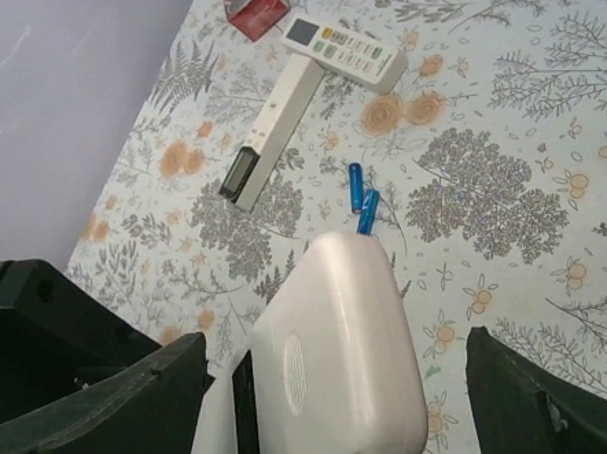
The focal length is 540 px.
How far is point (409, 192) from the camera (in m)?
0.42
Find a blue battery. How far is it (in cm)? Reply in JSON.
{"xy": [357, 191], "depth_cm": 43.7}
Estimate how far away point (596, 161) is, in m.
0.34
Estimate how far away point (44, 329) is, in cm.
17.5
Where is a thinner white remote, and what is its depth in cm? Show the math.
Location: (357, 56)
Opposite edges: (335, 72), (353, 32)
Size in the image = √((353 - 335)² + (72 - 32)²) = 44 px
Physical size ≈ 3.9 cm
Depth = focal length · physical size / size in the image = 540 · 3.9 / 44 = 47.9 cm
